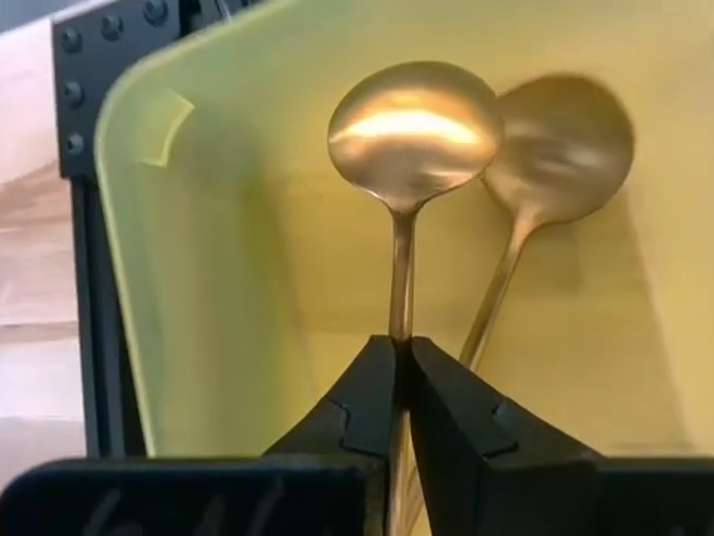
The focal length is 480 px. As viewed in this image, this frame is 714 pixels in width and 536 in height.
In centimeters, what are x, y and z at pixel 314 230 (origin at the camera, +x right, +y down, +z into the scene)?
(-1.4, -1.3, 16.4)

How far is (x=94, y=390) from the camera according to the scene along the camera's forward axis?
6.94 inches

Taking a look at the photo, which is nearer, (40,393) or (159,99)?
(159,99)

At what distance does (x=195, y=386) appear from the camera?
130mm

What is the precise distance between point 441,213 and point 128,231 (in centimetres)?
8.8

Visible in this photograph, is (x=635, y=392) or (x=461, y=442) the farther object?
(x=635, y=392)

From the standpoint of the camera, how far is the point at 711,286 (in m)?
0.123

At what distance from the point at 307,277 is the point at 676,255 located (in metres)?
0.108

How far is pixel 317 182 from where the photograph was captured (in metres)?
0.163

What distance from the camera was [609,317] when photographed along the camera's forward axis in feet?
0.432

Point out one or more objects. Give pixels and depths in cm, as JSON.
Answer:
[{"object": "gold spoon", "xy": [414, 134], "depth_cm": 9.3}]

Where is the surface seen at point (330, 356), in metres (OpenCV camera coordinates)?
(-0.009, 0.030, 0.162)

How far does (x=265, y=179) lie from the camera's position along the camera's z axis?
6.33 inches

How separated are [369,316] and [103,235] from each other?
0.333 feet

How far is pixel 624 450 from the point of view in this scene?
0.130 m

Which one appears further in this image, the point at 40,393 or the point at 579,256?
the point at 40,393

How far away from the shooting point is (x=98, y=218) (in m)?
0.175

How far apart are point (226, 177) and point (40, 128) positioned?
0.123m
